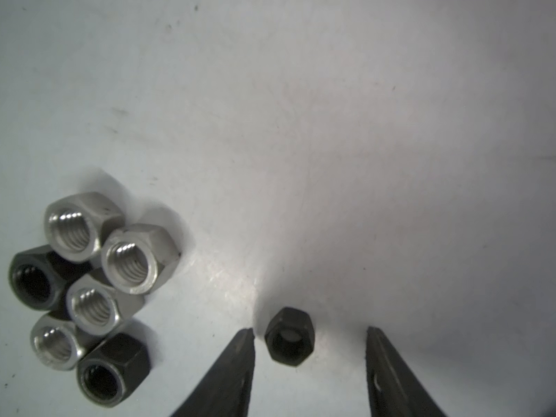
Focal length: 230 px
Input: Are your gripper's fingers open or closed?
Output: My gripper's fingers are open.
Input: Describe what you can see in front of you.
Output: Six hex nuts, four silver and two black, are clustered together on the left of a pale, lightly marked surface. Another dark nut sits apart from them near the bottom, between two dark gripper fingers. The rest of the surface is mostly empty.
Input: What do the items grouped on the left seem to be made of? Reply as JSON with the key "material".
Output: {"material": "metal"}
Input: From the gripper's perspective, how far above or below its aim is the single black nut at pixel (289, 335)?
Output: Up: 0.3 centimetres.
